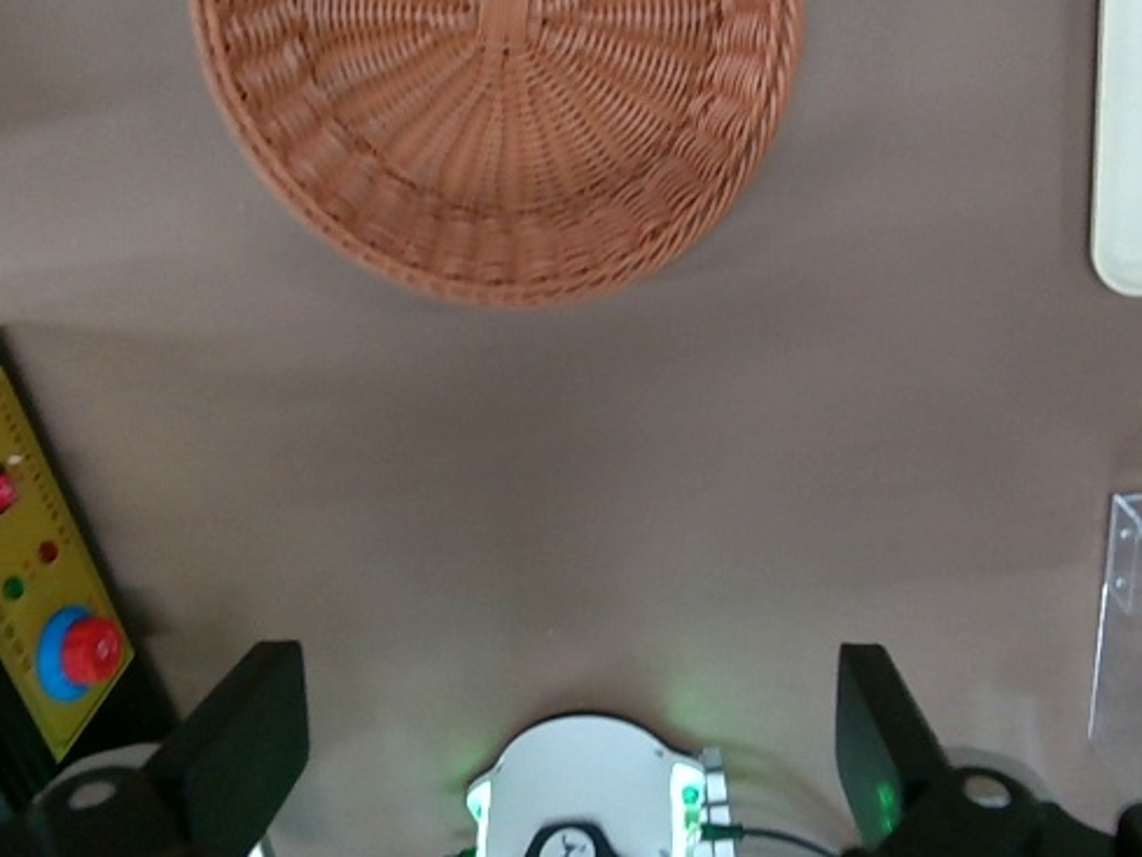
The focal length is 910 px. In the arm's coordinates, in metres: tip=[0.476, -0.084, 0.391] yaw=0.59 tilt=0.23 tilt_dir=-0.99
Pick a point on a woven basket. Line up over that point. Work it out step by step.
Woven basket: pixel (496, 22)
Where the gripper would land: (620, 202)
Offset right in the picture ≈ -0.063 m
Offset up in the picture ≈ 0.094 m
Picture right, in the arm's axes = (cos(yaw), sin(yaw)) = (cos(0.59), sin(0.59)) = (0.831, 0.556)
Picture up, in the arm's axes = (-sin(yaw), cos(yaw)) = (-0.556, 0.831)
Move = offset right * picture right + offset up * picture up = -0.063 * (0.831, 0.556) + 0.094 * (-0.556, 0.831) = (-0.105, 0.043) m
New position = tip + move = (0.476, -0.084) + (-0.105, 0.043) = (0.371, -0.041) m
Distance to move = sqrt((-0.105)^2 + 0.043^2) = 0.113 m
Lined up to begin with (within 0.02 m)? 0.113 >= 0.02, so no
